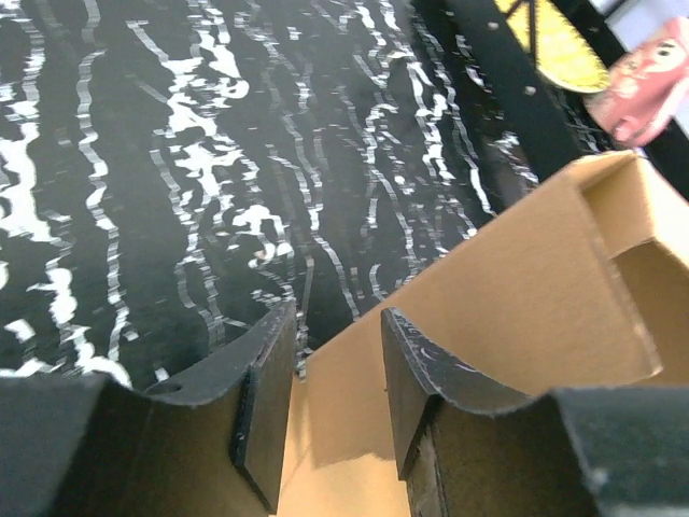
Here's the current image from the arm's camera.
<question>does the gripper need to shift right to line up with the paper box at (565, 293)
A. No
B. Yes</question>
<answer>B</answer>
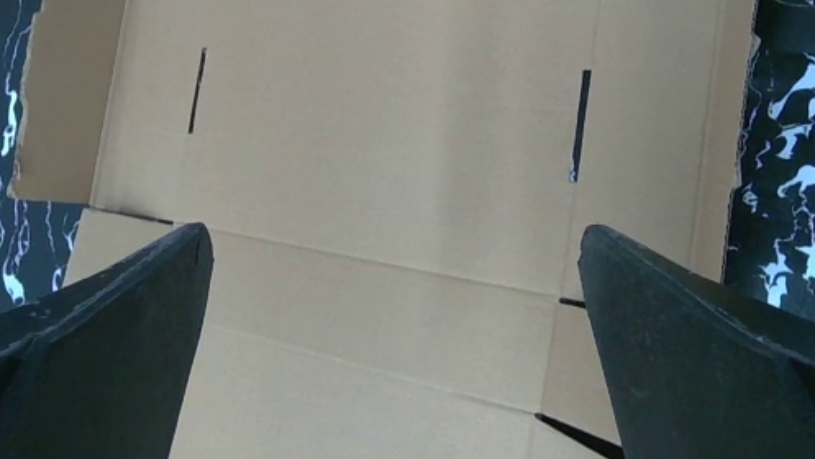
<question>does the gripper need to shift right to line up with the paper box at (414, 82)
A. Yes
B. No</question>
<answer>A</answer>
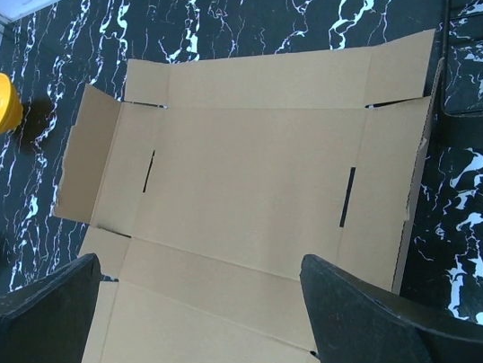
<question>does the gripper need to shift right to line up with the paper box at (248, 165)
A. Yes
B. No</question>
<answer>A</answer>
